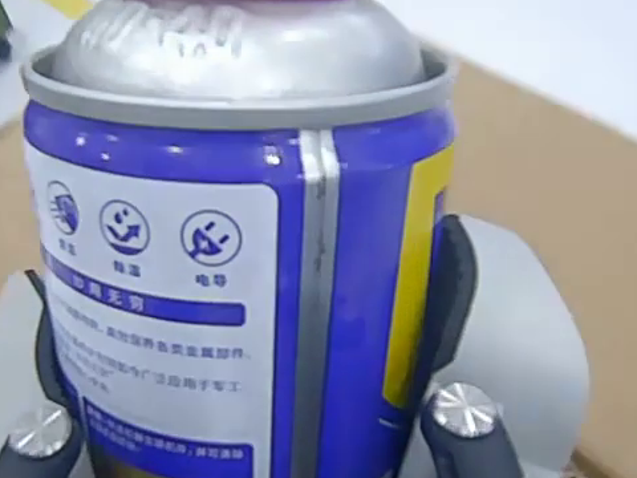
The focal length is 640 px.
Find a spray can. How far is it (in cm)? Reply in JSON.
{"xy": [239, 137], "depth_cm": 7.1}
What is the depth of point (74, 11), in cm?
186.8
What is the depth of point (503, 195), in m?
0.281
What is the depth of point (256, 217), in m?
0.072
